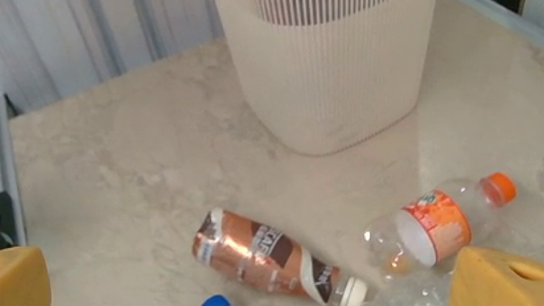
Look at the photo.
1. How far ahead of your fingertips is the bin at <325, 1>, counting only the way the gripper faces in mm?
390
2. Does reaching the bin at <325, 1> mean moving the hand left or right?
right
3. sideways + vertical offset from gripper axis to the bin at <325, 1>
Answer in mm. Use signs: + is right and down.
68, 74
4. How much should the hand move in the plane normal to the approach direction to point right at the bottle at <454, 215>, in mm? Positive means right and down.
186, 247
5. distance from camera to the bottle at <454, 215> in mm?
471
